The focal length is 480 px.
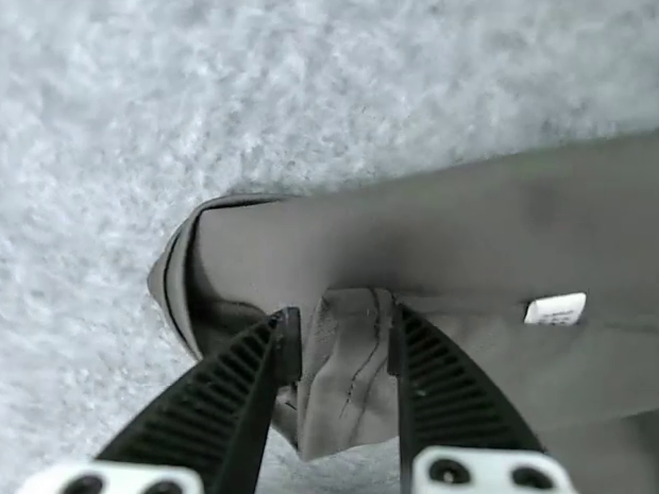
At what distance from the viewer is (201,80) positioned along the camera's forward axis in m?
0.141

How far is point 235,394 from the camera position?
0.096 meters

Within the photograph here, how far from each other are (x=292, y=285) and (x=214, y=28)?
7.6 centimetres

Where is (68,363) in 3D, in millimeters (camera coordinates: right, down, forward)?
(-100, 45, 185)

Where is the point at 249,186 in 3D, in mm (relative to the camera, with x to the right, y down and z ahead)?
(-26, -19, 154)

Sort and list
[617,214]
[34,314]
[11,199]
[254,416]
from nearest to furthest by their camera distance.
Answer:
[254,416] < [617,214] < [11,199] < [34,314]

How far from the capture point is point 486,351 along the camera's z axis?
147 millimetres

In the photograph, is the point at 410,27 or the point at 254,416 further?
the point at 410,27

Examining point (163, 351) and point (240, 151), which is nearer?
point (240, 151)

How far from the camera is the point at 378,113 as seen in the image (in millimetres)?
147

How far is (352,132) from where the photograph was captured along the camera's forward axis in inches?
5.86

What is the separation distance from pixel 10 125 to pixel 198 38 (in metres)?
0.064

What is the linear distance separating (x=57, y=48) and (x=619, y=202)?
0.530 feet

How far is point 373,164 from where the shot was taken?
153 mm

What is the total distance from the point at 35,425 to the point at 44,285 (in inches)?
2.81

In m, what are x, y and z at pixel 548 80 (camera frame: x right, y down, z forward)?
(0.065, -0.049, 0.145)

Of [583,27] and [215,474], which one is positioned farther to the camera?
[583,27]

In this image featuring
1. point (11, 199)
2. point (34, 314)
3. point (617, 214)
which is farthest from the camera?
point (34, 314)

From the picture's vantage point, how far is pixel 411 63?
0.464ft

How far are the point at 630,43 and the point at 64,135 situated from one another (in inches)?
6.70

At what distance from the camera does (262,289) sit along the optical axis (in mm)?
144

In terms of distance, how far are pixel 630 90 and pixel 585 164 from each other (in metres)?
0.038

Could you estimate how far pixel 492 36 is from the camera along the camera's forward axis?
0.139 metres
